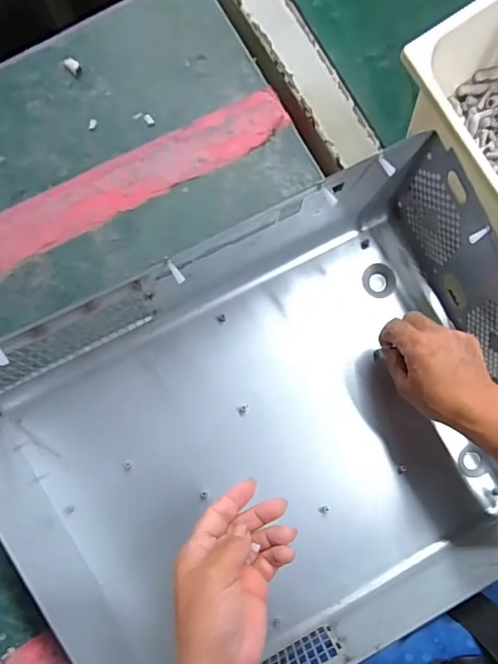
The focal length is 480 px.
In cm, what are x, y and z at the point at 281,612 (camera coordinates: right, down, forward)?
(3.0, 26.6, 39.4)

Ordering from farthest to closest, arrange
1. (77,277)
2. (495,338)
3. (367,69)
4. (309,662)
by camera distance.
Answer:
(367,69)
(77,277)
(495,338)
(309,662)

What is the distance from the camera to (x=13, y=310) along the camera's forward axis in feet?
1.535

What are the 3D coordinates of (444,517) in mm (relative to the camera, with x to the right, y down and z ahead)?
(191, 182, 417)

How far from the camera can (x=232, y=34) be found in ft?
1.777

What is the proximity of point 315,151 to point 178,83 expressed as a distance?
0.451 feet

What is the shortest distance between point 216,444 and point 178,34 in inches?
14.80

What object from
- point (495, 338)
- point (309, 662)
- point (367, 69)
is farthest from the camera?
point (367, 69)

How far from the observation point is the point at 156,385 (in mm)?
443

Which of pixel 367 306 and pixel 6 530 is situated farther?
pixel 367 306

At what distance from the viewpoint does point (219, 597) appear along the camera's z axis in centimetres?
27.0

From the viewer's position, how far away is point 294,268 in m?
0.475

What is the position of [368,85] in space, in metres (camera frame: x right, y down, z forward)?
(0.123, -0.225, 0.546)

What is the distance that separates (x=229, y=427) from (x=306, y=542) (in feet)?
0.438

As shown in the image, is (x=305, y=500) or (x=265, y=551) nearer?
(x=265, y=551)

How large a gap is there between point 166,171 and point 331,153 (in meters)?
0.159

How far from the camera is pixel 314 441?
0.442 metres

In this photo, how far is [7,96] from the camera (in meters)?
0.516

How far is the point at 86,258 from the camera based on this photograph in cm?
49.0

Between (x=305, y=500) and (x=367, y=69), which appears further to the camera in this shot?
(x=367, y=69)

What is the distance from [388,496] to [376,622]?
0.398 feet

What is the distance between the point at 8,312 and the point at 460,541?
0.468 metres

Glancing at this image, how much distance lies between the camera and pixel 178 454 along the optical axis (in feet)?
1.422
